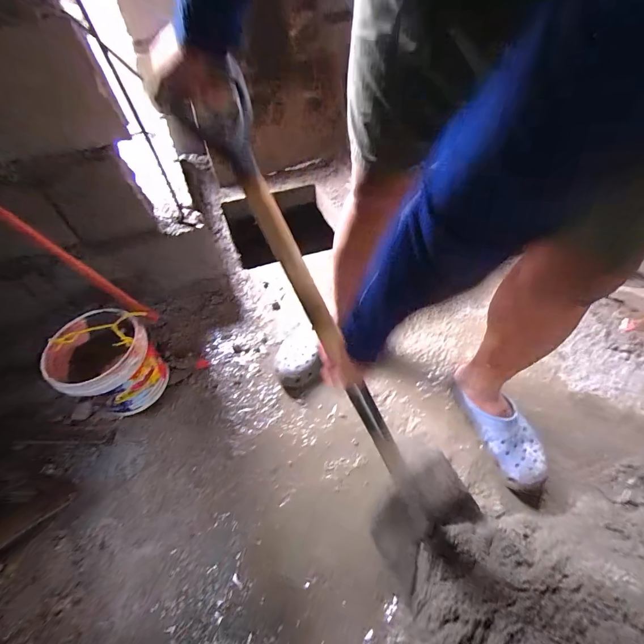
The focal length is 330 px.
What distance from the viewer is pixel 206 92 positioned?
49.7cm

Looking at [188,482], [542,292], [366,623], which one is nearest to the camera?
[542,292]

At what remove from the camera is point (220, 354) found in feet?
3.016

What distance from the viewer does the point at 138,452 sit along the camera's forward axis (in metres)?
0.769

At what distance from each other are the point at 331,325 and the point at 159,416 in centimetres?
54.4

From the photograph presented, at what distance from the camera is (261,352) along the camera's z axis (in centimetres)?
92.6

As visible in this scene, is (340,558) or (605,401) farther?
(605,401)

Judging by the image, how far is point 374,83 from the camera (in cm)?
45.2

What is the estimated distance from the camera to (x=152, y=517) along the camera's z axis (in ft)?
2.263

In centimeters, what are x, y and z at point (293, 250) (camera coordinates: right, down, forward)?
(-4.5, -11.5, 53.2)

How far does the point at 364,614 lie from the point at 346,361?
18.25 inches

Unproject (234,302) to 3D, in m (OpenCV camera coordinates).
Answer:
(-0.270, -0.061, 1.031)

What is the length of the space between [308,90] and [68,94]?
1.087 m

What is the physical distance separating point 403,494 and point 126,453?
622 mm

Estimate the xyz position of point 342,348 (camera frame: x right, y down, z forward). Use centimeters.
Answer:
(3.4, 4.5, 55.6)

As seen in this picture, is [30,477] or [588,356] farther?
[588,356]

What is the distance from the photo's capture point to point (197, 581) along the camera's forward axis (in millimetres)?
626

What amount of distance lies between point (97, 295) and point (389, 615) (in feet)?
3.599

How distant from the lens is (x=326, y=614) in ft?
1.987

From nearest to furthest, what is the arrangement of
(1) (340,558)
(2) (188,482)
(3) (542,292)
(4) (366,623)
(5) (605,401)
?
(3) (542,292), (4) (366,623), (1) (340,558), (2) (188,482), (5) (605,401)

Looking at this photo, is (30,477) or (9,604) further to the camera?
(30,477)

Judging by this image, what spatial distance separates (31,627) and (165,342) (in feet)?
1.984

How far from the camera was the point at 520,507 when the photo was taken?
0.678 m
